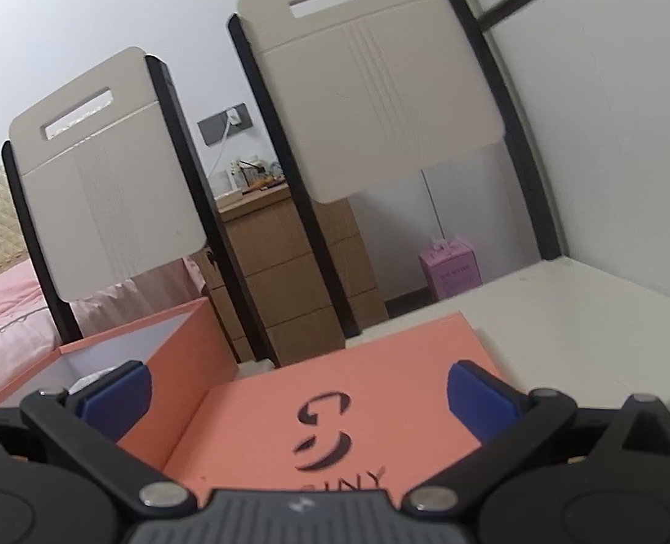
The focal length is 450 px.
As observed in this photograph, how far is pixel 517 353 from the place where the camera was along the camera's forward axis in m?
0.428

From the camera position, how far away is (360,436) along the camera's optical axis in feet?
1.110

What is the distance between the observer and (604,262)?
507mm

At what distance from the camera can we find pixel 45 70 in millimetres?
1314

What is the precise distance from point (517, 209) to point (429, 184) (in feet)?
2.357

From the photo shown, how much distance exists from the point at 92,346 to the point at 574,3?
2.624ft

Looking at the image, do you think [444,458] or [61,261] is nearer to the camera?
[444,458]

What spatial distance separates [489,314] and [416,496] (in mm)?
509

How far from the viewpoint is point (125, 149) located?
24.28 inches

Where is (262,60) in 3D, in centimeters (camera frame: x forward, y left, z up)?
(58.0, 9.7, 29.1)

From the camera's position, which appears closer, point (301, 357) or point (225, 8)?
point (301, 357)

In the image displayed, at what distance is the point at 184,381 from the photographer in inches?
18.63

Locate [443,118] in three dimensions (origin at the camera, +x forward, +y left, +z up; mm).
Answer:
(590, -151, 208)

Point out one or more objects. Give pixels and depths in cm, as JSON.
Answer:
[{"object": "open pink box", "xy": [164, 345], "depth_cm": 46.3}, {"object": "wooden dresser", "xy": [286, 253], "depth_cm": 110.6}, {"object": "white table", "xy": [587, 314], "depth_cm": 43.6}, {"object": "small pink carton", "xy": [452, 275], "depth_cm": 124.6}]

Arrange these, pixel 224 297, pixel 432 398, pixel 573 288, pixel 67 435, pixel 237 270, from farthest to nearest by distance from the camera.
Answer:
pixel 224 297 → pixel 237 270 → pixel 573 288 → pixel 432 398 → pixel 67 435

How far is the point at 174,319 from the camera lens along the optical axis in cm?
63.5

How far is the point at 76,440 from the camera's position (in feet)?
0.220

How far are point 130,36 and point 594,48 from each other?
4.831 ft
